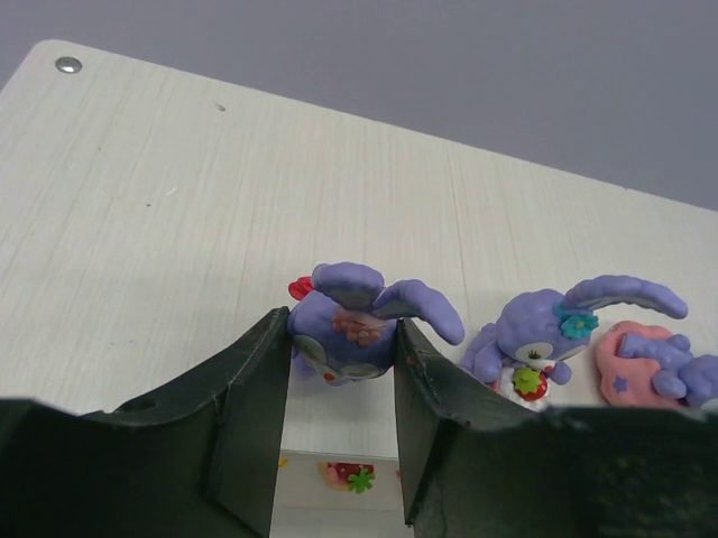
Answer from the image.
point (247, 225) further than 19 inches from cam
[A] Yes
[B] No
[B]
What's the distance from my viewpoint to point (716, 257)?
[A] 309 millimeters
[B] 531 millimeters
[A]
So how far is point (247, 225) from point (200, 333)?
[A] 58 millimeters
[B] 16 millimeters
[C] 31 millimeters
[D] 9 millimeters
[A]
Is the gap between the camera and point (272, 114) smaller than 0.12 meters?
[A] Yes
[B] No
[B]
